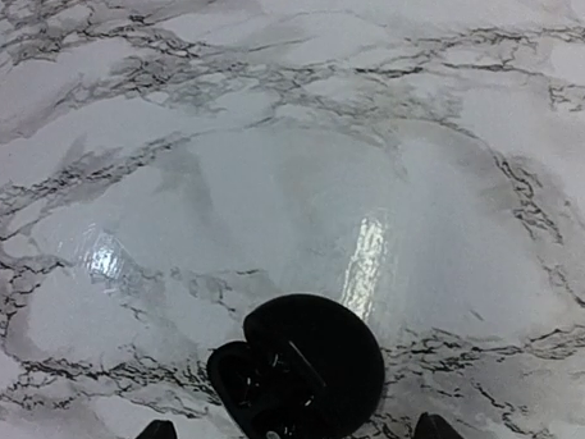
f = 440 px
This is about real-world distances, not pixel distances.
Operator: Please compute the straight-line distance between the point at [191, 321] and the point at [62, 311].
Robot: Around 6.6cm
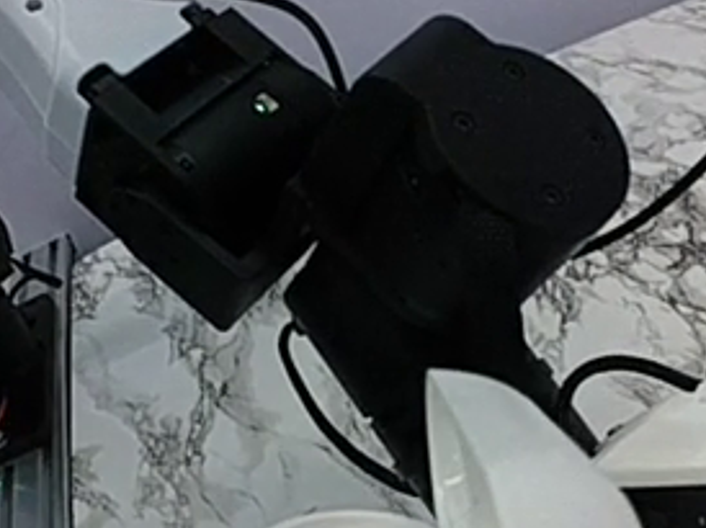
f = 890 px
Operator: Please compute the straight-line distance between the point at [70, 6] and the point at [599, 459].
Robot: Around 21.5cm
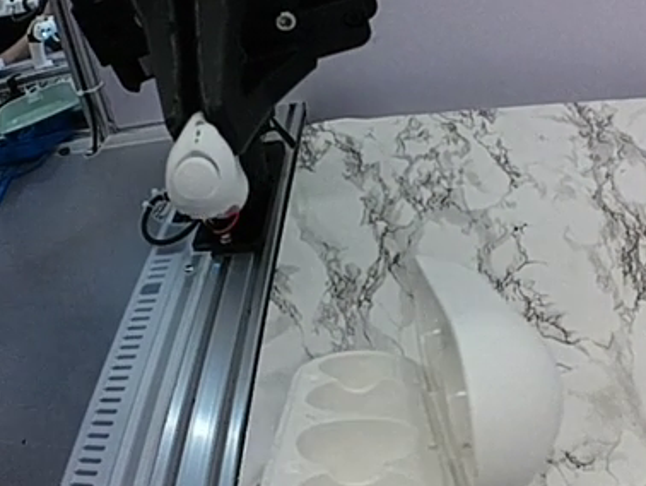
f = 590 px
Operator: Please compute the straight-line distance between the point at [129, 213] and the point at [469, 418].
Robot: Around 61.3cm
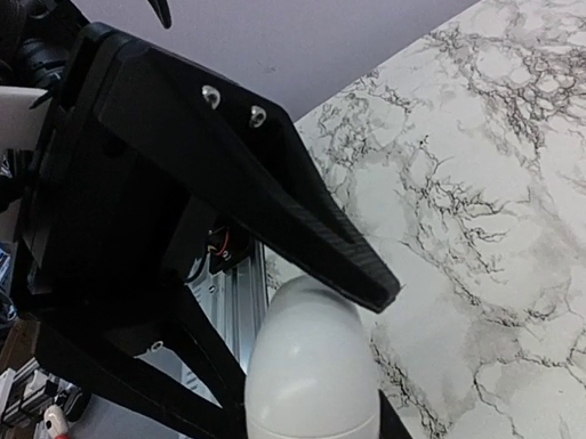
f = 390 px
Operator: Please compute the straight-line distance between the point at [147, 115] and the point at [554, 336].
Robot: Around 24.6cm
